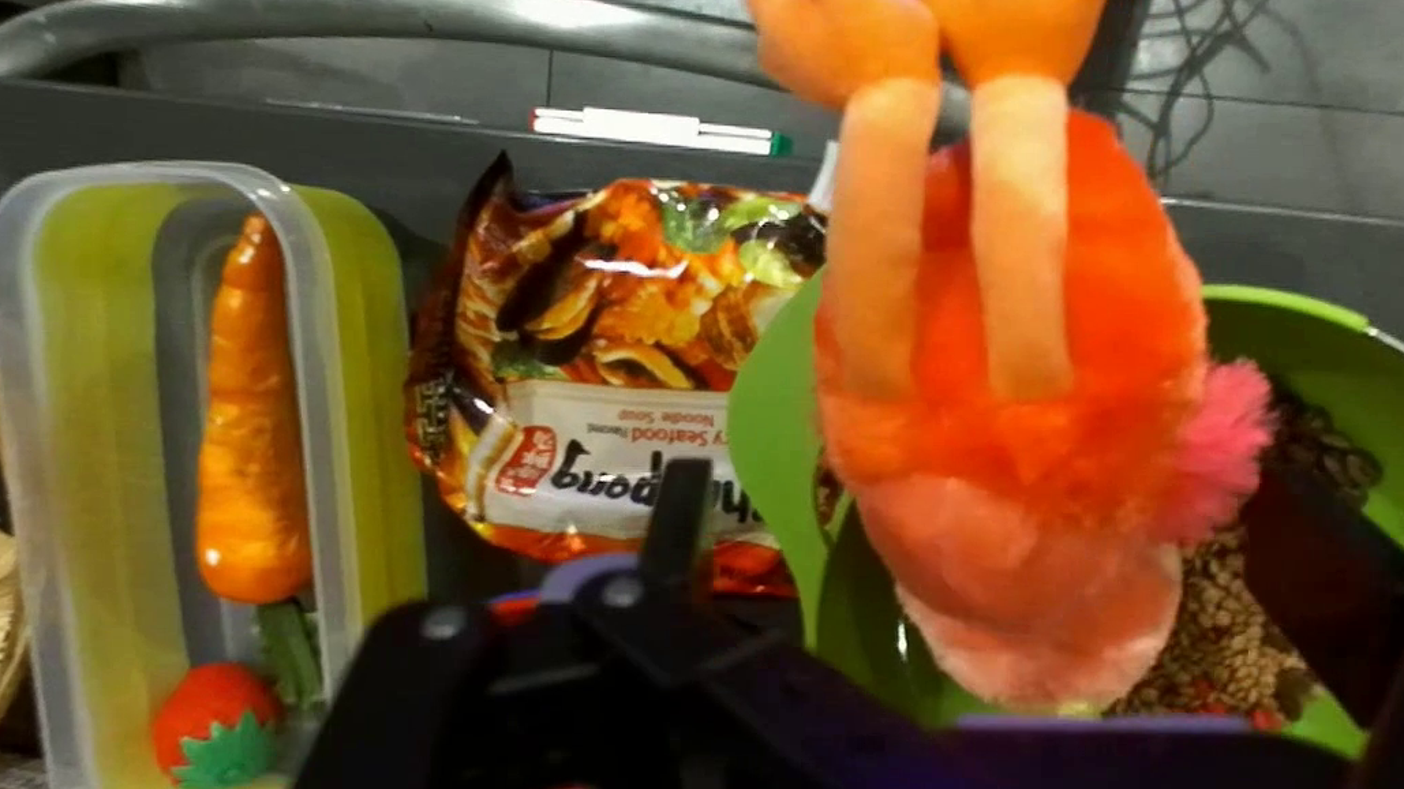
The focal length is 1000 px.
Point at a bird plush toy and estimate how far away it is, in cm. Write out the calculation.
Pixel: (1047, 438)
Edge pixels: (816, 353), (1196, 273)
Size in pixels = √((1196 − 816)² + (353 − 273)²) = 388 px
Physical size ≈ 7.4 cm
Depth = focal length × physical size ÷ size in pixels = 1000 × 7.4 ÷ 388 = 19.1 cm
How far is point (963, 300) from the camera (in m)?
0.179
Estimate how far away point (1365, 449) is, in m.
0.290
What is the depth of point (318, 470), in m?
0.304
